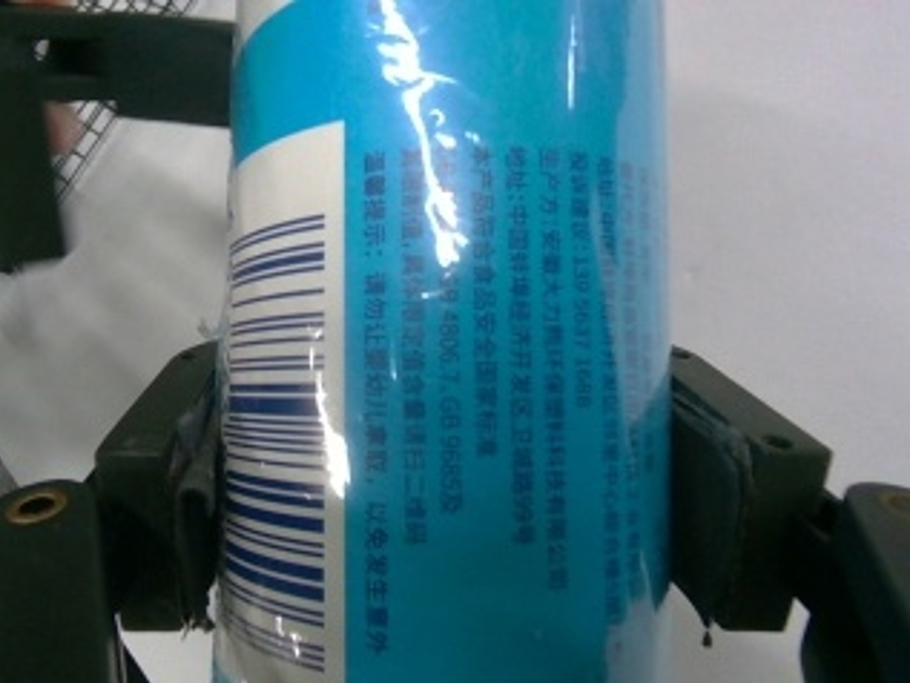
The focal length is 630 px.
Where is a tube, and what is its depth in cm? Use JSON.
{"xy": [443, 357], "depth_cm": 6.2}
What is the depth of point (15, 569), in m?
0.057
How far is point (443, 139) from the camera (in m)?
0.062
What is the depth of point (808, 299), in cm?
15.5
